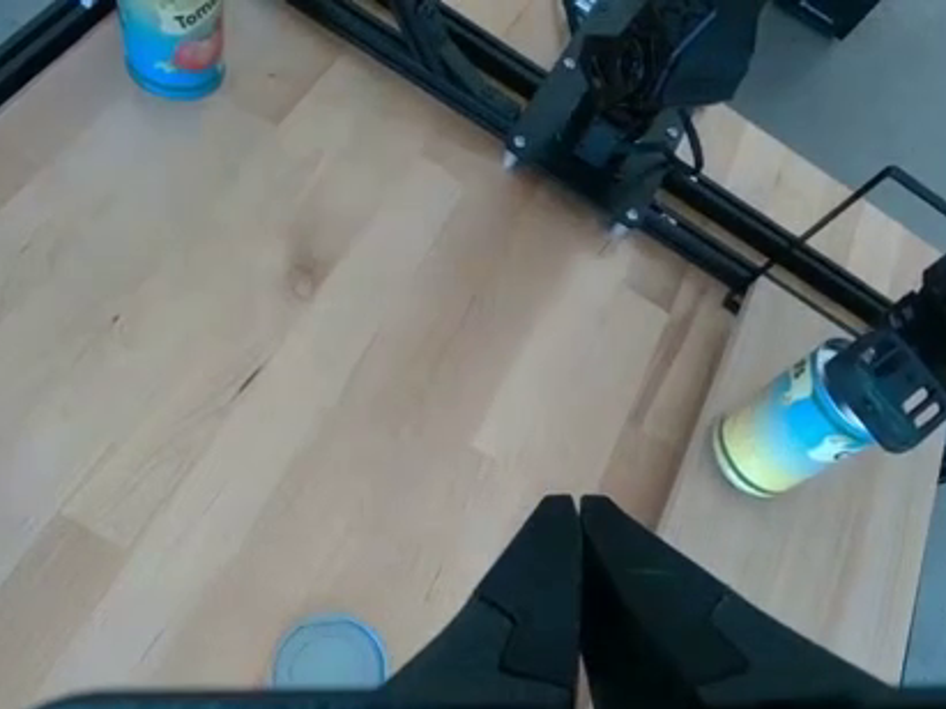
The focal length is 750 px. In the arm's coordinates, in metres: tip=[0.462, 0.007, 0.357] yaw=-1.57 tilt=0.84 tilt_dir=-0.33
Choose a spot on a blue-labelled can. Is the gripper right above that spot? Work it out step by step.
Blue-labelled can: pixel (790, 433)
Where the gripper would land: (300, 688)
Offset right in the image: about 0.264 m
Offset up in the image: about 0.143 m
Image right, in the arm's axes = (cos(yaw), sin(yaw)) = (cos(-1.57), sin(-1.57)) = (0.001, -1.000)
Image up, in the arm's axes = (-sin(yaw), cos(yaw)) = (1.000, 0.001)
Move = offset right * image right + offset up * image up = 0.264 * (0.001, -1.000) + 0.143 * (1.000, 0.001) = (0.143, -0.264) m
New position = tip + move = (0.462, 0.007) + (0.143, -0.264) = (0.605, -0.257) m
Distance to move = sqrt(0.143^2 + (-0.264)^2) = 0.300 m
Lined up (within 0.02 m)? 0.300 >= 0.02, so no
